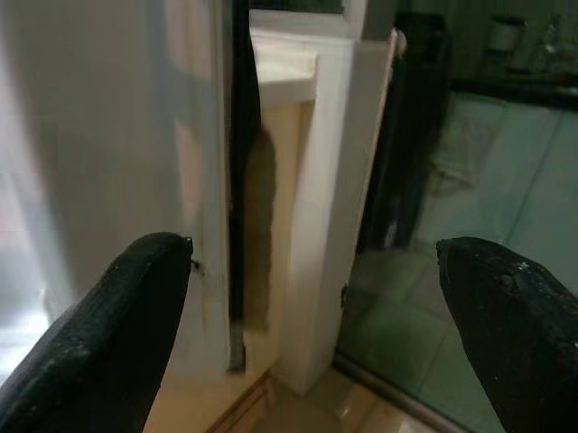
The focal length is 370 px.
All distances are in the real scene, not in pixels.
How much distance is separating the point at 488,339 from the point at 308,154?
51.5cm

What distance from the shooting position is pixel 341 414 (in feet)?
2.85

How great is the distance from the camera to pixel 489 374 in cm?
7.8

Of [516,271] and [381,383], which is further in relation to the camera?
[381,383]

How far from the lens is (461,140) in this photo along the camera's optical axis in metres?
0.83

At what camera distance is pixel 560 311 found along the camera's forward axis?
63 mm

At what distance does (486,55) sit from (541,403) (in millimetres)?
876

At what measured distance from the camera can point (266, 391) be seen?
0.87 meters

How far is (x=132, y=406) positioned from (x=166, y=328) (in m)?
0.02

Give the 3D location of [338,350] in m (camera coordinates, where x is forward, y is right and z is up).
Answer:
(0.993, 0.130, -0.376)

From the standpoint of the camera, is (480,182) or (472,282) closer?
(472,282)

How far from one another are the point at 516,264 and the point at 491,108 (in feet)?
2.79

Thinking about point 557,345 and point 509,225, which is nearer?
point 557,345

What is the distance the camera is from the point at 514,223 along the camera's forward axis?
84.7 cm

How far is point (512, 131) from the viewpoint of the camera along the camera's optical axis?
2.591 ft

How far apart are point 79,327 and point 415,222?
951mm

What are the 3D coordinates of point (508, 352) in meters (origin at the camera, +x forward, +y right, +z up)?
(0.070, 0.042, -0.027)

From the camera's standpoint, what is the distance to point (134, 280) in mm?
71

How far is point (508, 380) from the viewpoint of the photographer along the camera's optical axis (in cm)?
7.1

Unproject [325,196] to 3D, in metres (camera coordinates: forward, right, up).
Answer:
(0.599, 0.058, 0.026)

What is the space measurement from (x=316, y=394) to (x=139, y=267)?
37.46 inches
